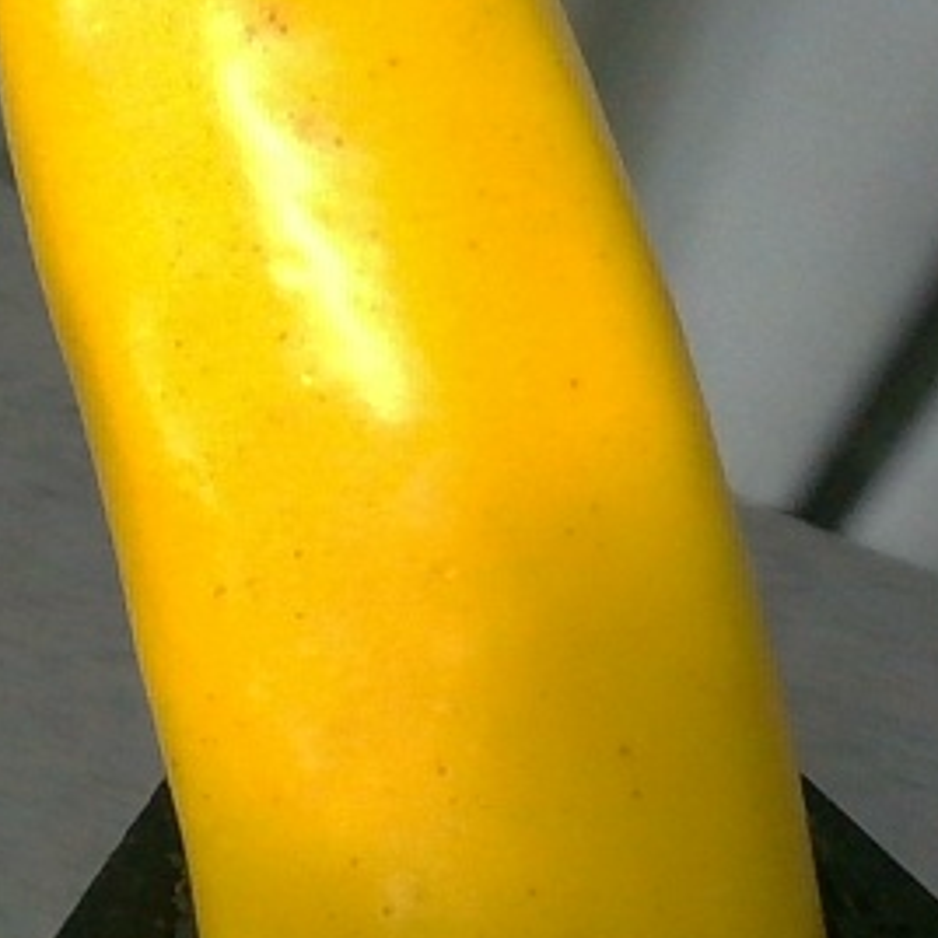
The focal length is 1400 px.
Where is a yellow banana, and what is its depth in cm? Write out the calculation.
Pixel: (348, 390)
Opposite edges: (110, 513), (701, 402)
Apparent size = √((701 − 110)² + (513 − 402)²) = 601 px
Real size ≈ 3.3 cm
Distance from the camera = focal length × real size / apparent size = 1400 × 3.3 / 601 = 7.7 cm
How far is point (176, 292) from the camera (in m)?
0.074
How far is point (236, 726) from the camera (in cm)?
7.2
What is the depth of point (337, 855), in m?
0.068
